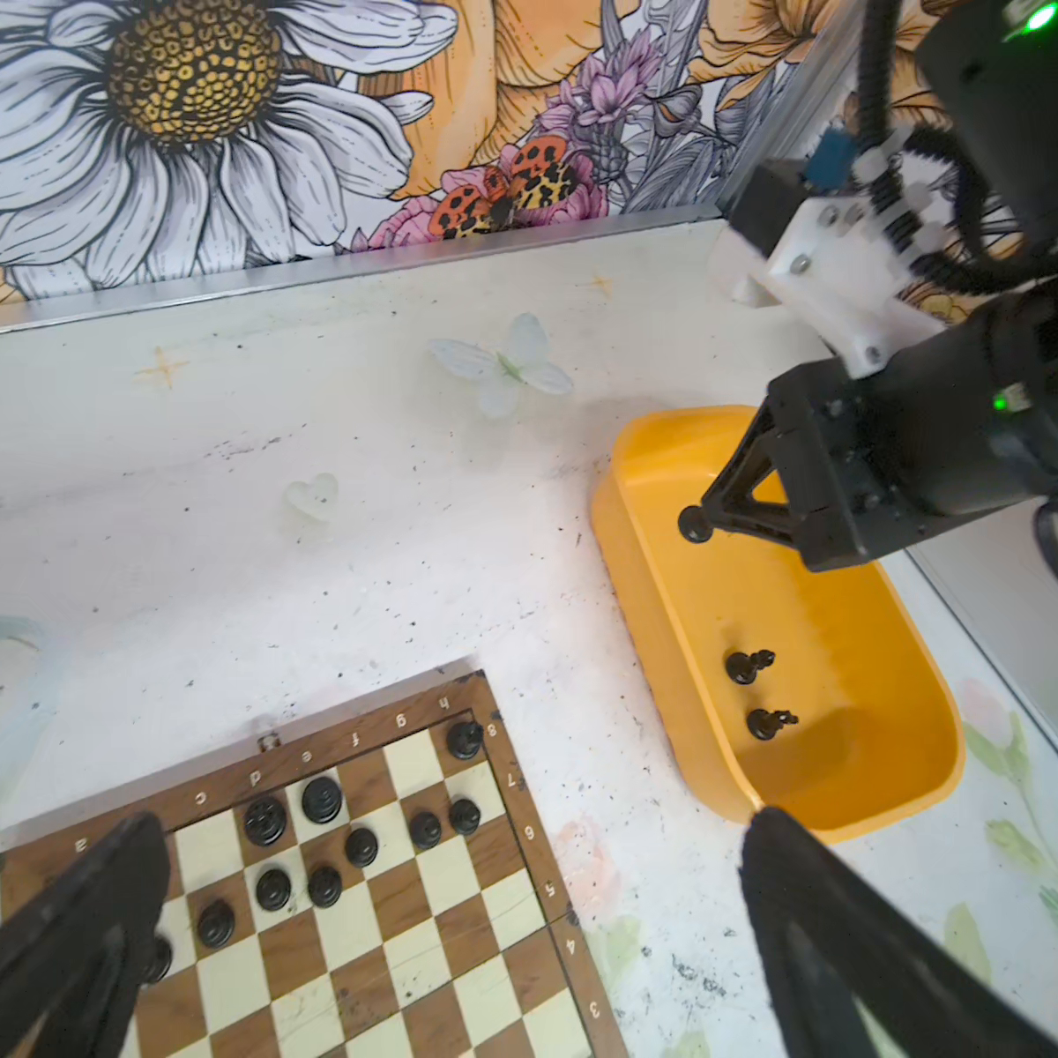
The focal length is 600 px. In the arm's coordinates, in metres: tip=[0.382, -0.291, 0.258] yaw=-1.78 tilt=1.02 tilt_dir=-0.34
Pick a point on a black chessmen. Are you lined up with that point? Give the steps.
Black chessmen: pixel (264, 817)
Spot straight below the gripper: (353, 882)
Gap right in the picture ≈ -0.044 m
Gap up in the picture ≈ 0.025 m
Picture right, in the arm's axes = (cos(yaw), sin(yaw)) = (cos(-1.78), sin(-1.78)) = (-0.208, -0.978)
Picture up, in the arm's axes = (-sin(yaw), cos(yaw)) = (0.978, -0.208)
Move = gap right × picture right + gap up × picture up = -0.044 × (-0.208, -0.978) + 0.025 × (0.978, -0.208) = (0.034, 0.038) m
New position = tip + move = (0.382, -0.291) + (0.034, 0.038) = (0.416, -0.253) m
Distance to move = √(0.034² + 0.038²) = 0.051 m
Lined up (within 0.02 m)? 0.051 ≥ 0.02, so no
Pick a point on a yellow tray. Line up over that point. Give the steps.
Yellow tray: pixel (864, 762)
Spot straight below the gripper: (353, 882)
Gap right in the picture ≈ 0.313 m
Gap up in the picture ≈ 0.059 m
Picture right, in the arm's axes = (cos(yaw), sin(yaw)) = (cos(-1.78), sin(-1.78)) = (-0.208, -0.978)
Picture up, in the arm's axes = (-sin(yaw), cos(yaw)) = (0.978, -0.208)
Move = gap right × picture right + gap up × picture up = 0.313 × (-0.208, -0.978) + 0.059 × (0.978, -0.208) = (-0.007, -0.318) m
New position = tip + move = (0.382, -0.291) + (-0.007, -0.318) = (0.375, -0.609) m
Distance to move = √((-0.007)² + (-0.318)²) = 0.318 m
Lined up to begin with (within 0.02 m)? 0.318 ≥ 0.02, so no
